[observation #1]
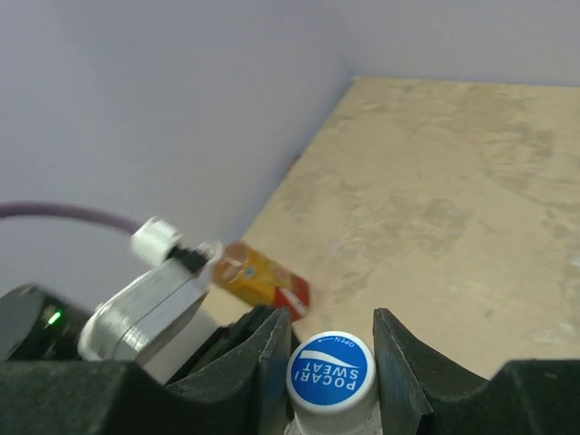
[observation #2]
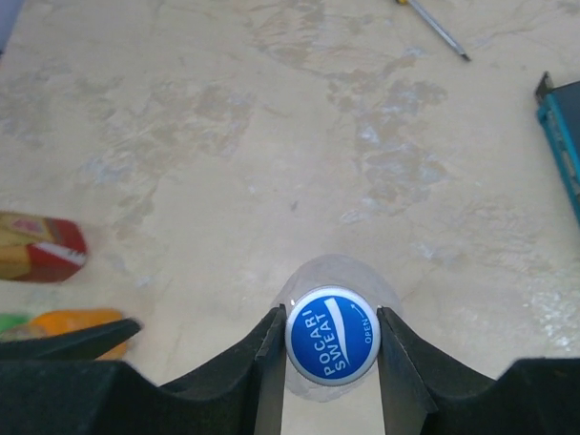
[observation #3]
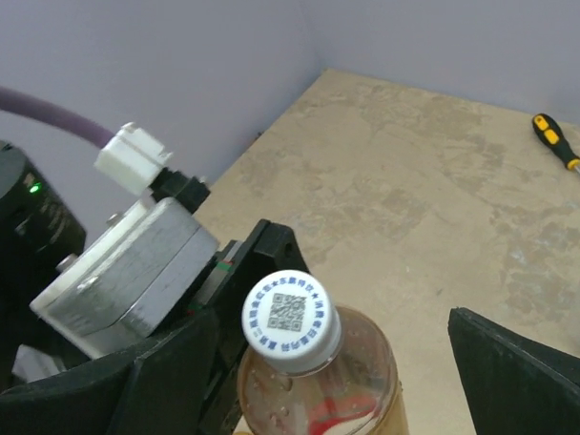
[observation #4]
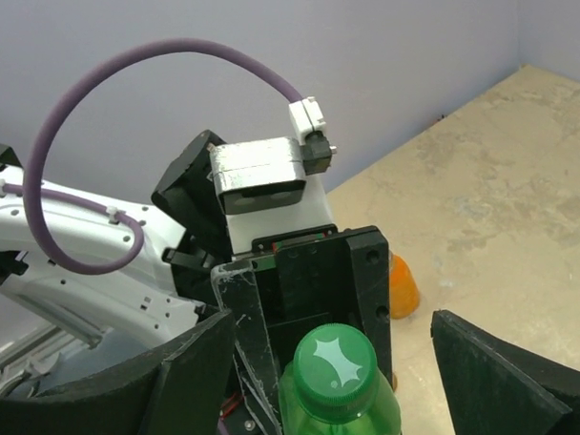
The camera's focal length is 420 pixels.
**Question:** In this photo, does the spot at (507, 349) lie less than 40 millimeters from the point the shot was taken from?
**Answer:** No

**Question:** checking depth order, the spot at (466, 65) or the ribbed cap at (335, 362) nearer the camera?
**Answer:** The ribbed cap at (335, 362)

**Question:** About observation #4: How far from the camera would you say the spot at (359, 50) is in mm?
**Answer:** 720 millimeters

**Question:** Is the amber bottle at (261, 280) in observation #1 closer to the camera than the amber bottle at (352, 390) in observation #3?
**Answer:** No

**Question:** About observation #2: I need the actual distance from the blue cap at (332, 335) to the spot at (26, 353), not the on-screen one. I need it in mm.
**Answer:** 160 millimeters

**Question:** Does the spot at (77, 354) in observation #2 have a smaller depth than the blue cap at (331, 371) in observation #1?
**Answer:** No

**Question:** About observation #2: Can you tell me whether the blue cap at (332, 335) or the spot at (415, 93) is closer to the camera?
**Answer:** The blue cap at (332, 335)

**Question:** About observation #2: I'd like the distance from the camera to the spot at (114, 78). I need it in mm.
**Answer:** 550 millimeters

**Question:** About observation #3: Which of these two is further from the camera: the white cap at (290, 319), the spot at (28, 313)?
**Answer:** The spot at (28, 313)

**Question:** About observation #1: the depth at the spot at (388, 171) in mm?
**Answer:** 649 millimeters

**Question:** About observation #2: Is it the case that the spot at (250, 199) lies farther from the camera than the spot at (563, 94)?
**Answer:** Yes

